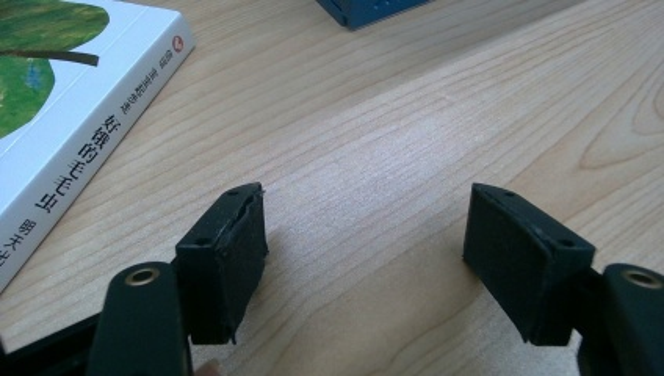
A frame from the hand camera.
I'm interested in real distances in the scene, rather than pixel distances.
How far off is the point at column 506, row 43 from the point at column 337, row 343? 5.9 inches
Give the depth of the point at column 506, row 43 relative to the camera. 6.1 inches
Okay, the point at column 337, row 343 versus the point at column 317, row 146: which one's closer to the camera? The point at column 337, row 343
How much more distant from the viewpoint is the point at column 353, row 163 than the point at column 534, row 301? 2.2 inches
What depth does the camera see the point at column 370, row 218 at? 4.4 inches
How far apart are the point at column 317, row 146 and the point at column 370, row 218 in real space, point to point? 1.4 inches
